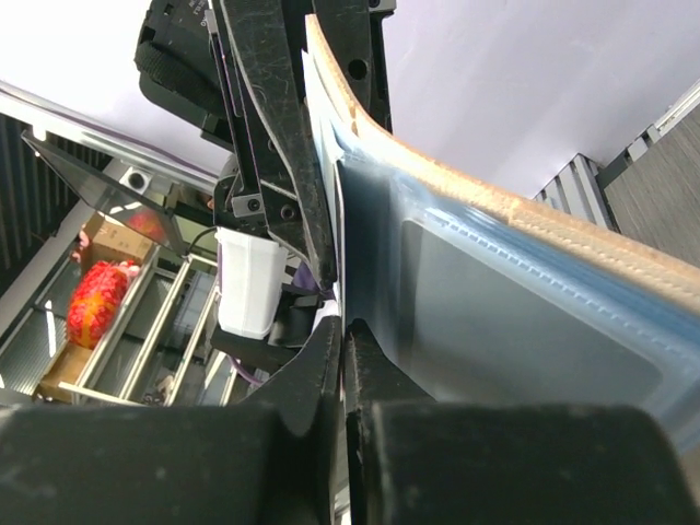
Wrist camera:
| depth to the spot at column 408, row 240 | 0.10 m. |
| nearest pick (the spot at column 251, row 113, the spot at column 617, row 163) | The spot at column 251, row 113. |
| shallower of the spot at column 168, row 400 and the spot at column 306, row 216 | The spot at column 306, row 216. |
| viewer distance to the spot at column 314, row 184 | 0.16 m. |
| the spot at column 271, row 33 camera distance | 0.17 m. |
